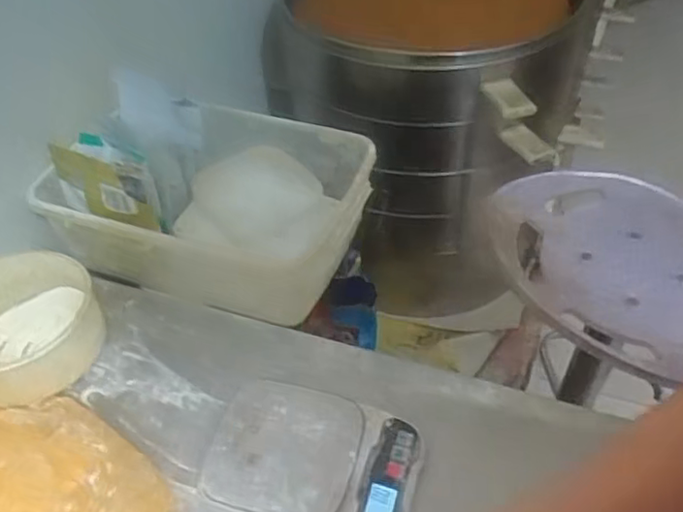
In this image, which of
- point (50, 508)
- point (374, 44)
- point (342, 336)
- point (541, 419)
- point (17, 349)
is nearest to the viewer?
point (50, 508)

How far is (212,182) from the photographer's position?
776 millimetres

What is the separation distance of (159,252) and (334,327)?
390 mm

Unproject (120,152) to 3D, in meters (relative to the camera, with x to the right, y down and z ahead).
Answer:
(-0.261, -0.122, 0.762)

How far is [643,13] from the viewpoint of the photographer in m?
2.33

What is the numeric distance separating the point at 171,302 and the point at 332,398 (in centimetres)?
25.4

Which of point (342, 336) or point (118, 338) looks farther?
point (342, 336)

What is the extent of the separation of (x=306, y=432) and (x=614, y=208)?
0.53 m

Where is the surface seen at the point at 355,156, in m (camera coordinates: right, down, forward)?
(0.018, -0.126, 0.814)

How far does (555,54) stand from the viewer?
94.0cm

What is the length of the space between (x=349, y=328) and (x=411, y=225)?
0.22 m

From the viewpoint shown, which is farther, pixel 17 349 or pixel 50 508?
pixel 17 349

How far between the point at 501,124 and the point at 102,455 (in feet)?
2.25

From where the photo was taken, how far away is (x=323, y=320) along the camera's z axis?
3.320 feet

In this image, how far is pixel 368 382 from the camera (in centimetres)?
65.2

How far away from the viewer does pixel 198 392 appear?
660 mm

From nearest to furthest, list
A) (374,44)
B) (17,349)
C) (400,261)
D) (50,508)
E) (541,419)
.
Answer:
(50,508)
(541,419)
(17,349)
(374,44)
(400,261)

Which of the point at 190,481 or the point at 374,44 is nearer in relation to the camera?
the point at 190,481

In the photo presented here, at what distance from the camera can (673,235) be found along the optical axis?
0.84m

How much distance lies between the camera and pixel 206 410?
64.5cm

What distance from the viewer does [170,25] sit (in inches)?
48.25

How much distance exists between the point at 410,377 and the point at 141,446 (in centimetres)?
27.3

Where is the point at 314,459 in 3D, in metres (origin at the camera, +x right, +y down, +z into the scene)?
(-0.024, 0.179, 0.568)
